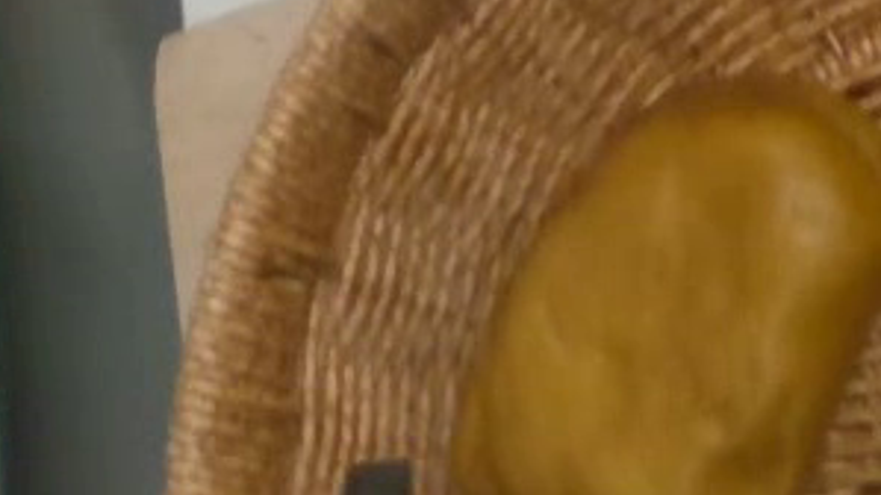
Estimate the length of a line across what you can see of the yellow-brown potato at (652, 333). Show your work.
Actual size ≈ 5.2 cm
Edge pixels: (517, 276), (831, 409)
Size in pixels = √((831 − 517)² + (409 − 276)²) = 341 px
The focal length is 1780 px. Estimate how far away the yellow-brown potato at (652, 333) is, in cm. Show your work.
Depth = focal length × actual size ÷ size in pixels = 1780 × 5.2 ÷ 341 = 27.1 cm
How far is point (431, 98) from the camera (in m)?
0.305
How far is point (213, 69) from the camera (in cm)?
38.7
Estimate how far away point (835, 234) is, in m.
0.267
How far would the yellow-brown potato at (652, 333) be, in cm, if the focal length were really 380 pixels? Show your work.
Depth = focal length × actual size ÷ size in pixels = 380 × 5.2 ÷ 341 = 5.8 cm
